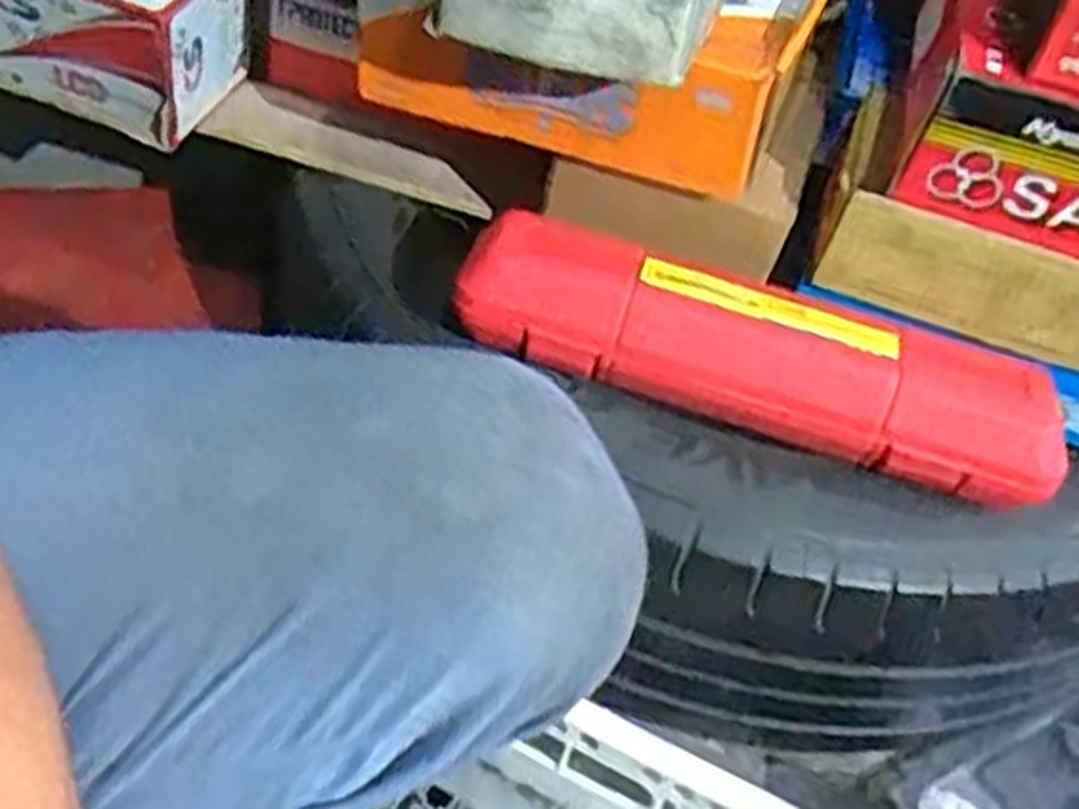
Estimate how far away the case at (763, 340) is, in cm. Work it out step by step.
Opposite edges: (461, 270), (1066, 452)
Physical size ≈ 31.8 cm
Size in pixels = sqrt((1066 - 461)^2 + (452 - 270)^2) = 632 px
Focal length ≈ 1190 px
Depth = focal length * physical size / size in pixels = 1190 * 31.8 / 632 = 59.9 cm
